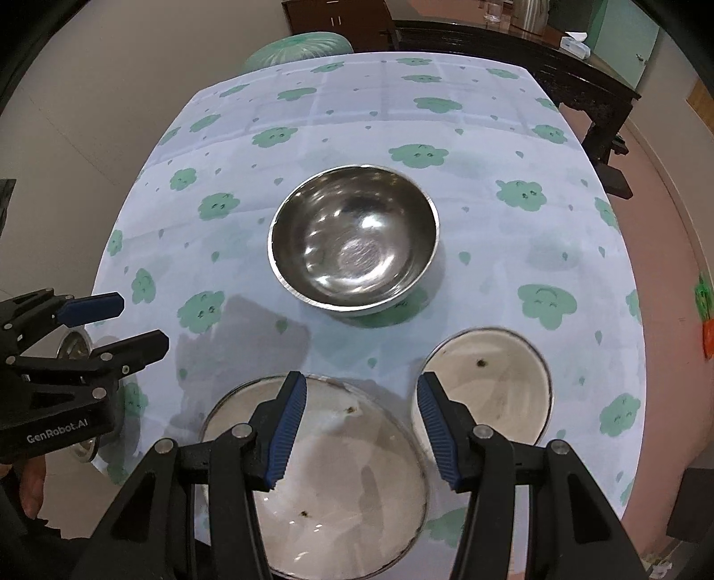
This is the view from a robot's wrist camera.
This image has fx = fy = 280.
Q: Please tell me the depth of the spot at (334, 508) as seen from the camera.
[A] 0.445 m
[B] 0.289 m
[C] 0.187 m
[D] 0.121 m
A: C
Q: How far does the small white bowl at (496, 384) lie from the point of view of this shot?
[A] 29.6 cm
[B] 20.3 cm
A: B
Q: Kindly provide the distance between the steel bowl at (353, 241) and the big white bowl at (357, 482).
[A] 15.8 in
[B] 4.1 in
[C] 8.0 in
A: C
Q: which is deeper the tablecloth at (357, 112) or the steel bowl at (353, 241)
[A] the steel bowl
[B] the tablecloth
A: B
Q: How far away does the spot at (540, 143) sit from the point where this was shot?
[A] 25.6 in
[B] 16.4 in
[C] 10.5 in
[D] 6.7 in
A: C
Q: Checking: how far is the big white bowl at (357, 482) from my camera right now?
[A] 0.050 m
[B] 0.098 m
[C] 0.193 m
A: C
